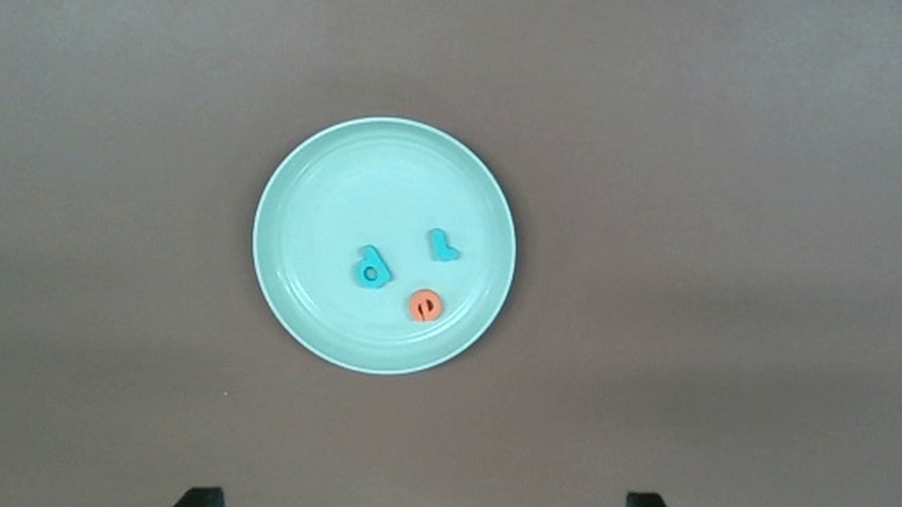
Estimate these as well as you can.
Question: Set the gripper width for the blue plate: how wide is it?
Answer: Maybe 20 cm.

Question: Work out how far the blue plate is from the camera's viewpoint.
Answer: Its depth is about 53 cm.

